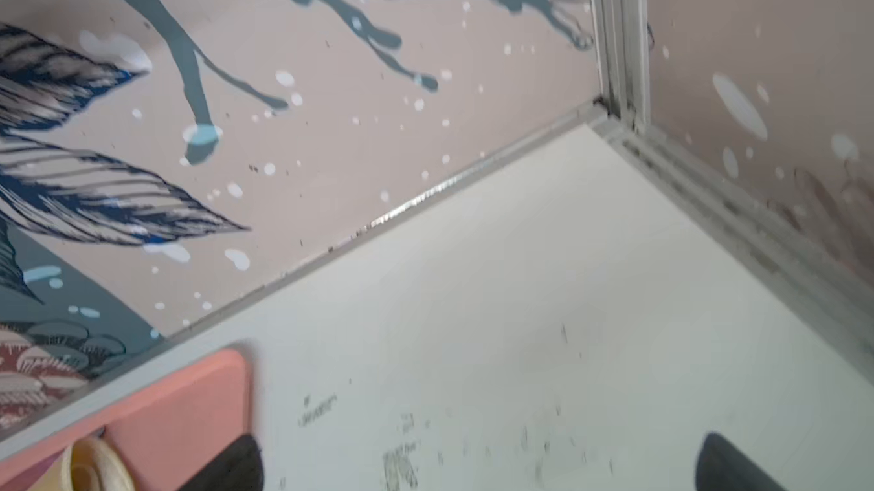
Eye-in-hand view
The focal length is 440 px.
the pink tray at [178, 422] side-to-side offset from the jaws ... Left: 0.257 m
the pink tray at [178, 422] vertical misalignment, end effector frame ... Down: 0.228 m
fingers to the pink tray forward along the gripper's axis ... 0.190 m
